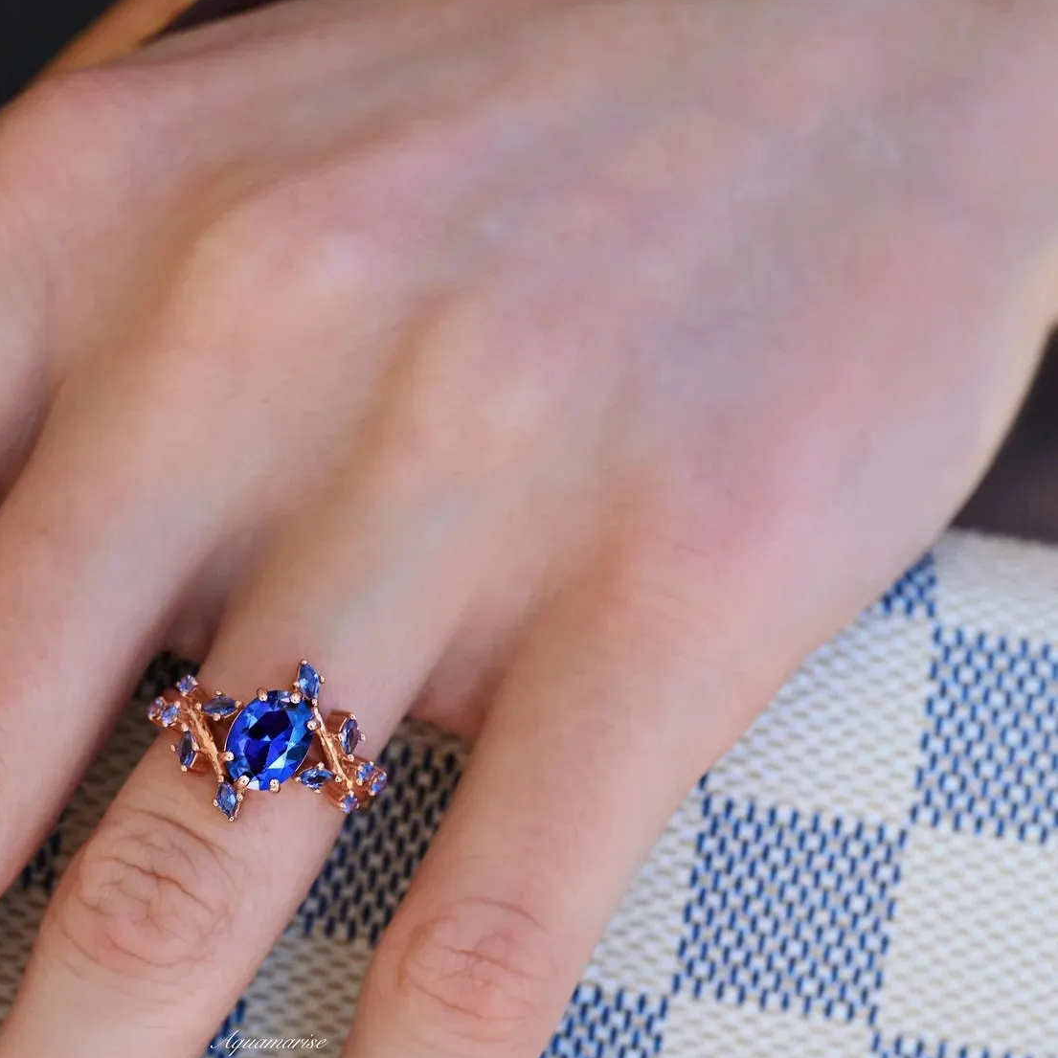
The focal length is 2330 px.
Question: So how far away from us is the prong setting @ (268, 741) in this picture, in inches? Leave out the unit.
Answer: 7.3

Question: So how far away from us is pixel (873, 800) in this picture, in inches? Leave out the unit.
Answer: 7.8

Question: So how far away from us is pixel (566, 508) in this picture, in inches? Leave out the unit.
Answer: 7.8

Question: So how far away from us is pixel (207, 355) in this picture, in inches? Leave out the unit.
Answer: 7.8

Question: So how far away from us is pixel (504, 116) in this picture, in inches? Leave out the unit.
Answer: 8.2

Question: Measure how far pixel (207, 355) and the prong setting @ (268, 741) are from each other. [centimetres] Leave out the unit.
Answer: 3.5

